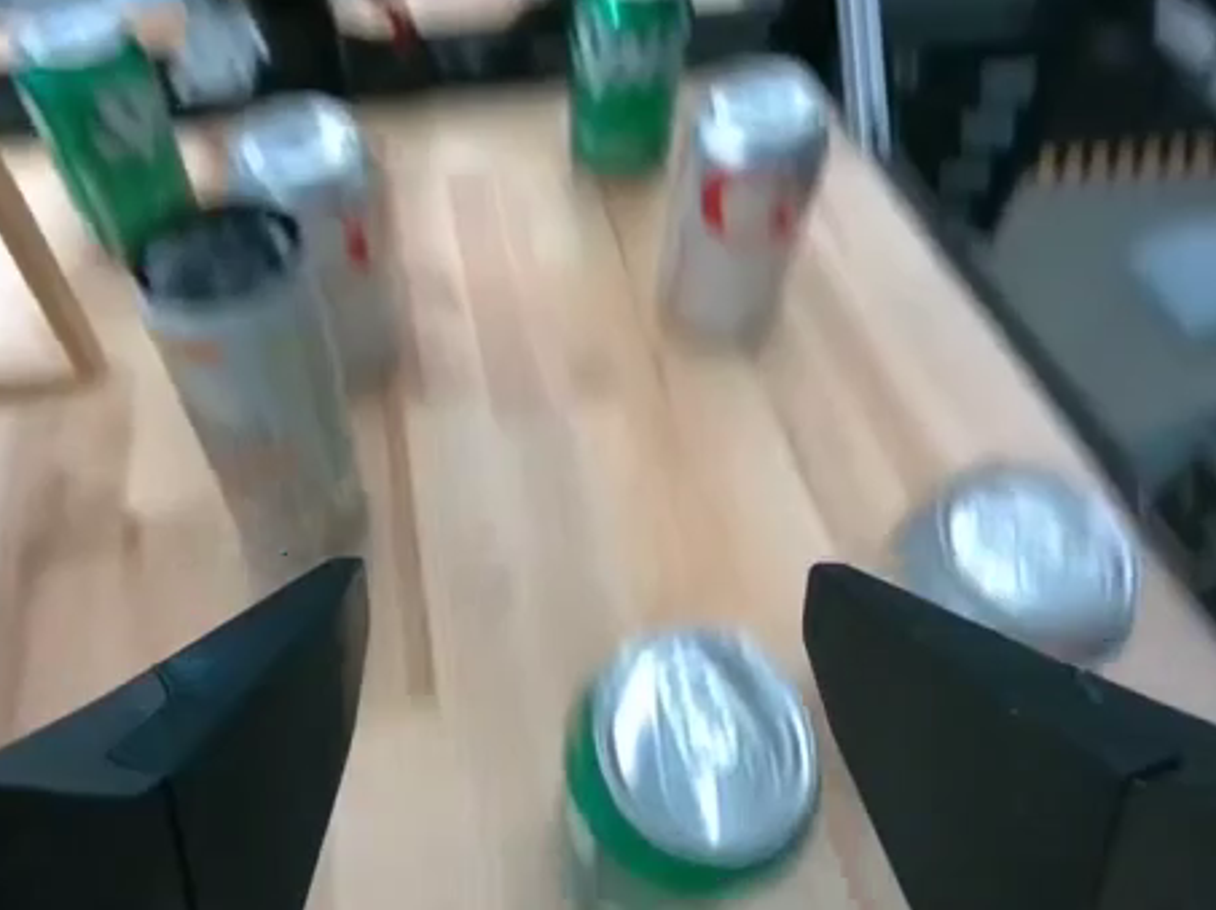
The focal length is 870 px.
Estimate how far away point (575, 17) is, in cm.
48.7
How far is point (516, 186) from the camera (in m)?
0.548
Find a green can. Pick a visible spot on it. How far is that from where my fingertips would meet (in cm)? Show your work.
Where the fingertips would meet: at (590, 597), depth: about 11.0 cm
Green can: at (87, 84), depth: about 41.7 cm
Ahead = object depth - fingertip depth = 41.7 - 11.0 = 30.7 cm
Right of the fingertips: about -21.4 cm
Down from the fingertips: about -19.4 cm
Total distance = sqrt(ahead^2 + right^2 + down^2) = sqrt(30.7^2 + (-21.4)^2 + (-19.4)^2) = 42.2 cm
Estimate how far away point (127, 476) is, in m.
0.408
